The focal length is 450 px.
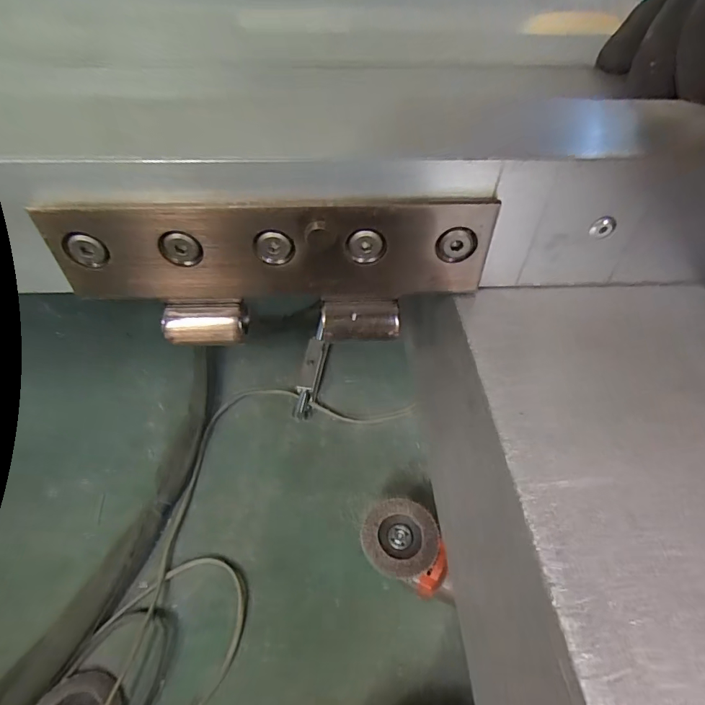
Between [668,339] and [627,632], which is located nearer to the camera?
[627,632]

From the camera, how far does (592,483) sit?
0.401 feet

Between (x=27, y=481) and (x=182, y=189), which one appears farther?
(x=27, y=481)

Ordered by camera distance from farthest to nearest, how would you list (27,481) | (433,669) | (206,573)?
1. (27,481)
2. (206,573)
3. (433,669)

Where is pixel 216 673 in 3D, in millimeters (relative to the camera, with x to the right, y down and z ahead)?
(-163, 386, 539)

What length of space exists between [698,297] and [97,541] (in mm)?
752

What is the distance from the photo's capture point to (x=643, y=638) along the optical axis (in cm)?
9.8

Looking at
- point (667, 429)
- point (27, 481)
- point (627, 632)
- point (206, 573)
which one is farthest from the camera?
point (27, 481)

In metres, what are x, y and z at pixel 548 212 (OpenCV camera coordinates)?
(0.067, -0.048, 0.152)

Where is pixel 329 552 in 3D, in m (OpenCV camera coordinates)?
(-0.032, 0.283, 0.635)

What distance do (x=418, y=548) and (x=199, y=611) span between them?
0.30 m

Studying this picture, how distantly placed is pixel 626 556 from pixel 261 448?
0.67 meters

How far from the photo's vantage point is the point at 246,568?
0.62 meters

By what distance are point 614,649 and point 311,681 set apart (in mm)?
557

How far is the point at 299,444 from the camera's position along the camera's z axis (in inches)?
29.11

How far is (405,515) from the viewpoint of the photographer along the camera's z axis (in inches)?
22.62

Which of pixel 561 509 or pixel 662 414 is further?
pixel 662 414

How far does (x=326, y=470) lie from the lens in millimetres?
715

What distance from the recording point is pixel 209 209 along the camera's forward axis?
0.468ft

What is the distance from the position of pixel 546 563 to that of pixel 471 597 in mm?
72

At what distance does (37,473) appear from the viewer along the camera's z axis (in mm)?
695

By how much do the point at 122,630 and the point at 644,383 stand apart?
2.173 feet

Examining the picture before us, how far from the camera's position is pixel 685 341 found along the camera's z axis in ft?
0.52
